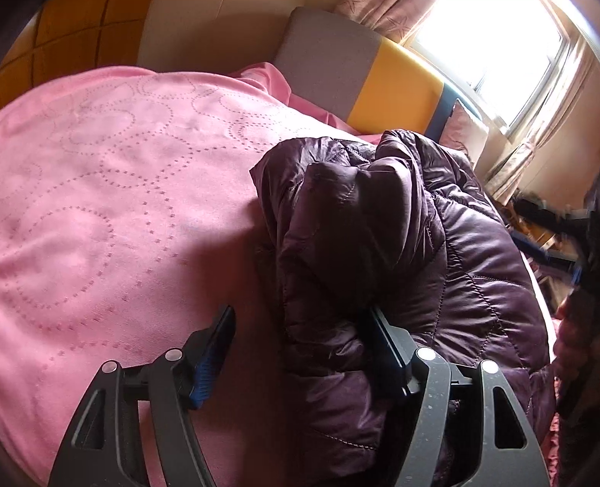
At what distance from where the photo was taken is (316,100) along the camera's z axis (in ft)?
2.735

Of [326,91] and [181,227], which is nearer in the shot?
[181,227]

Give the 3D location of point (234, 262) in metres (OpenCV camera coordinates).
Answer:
(-0.045, 0.013, 0.157)

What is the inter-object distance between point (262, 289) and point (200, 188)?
10.7 cm

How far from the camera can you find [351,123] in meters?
0.905

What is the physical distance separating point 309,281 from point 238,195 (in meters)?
0.124

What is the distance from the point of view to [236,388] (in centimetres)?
10.6

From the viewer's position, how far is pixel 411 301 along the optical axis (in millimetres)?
121

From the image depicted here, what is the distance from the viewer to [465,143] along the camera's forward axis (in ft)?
2.799

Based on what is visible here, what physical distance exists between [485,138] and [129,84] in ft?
4.743

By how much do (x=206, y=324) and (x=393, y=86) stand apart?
1.099 meters

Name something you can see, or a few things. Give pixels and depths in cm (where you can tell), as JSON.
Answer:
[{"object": "pink sheet", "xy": [108, 186], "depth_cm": 15.3}, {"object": "bright window", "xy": [491, 52]}, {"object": "dark purple quilted puffer jacket", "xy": [433, 243]}]

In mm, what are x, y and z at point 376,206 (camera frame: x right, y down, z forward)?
(35, -17, 104)

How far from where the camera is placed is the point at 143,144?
19.8 centimetres

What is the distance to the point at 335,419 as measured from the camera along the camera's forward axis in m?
0.080

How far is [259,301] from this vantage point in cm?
14.5

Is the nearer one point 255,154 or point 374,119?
point 255,154

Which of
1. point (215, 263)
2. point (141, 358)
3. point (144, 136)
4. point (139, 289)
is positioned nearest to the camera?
point (141, 358)
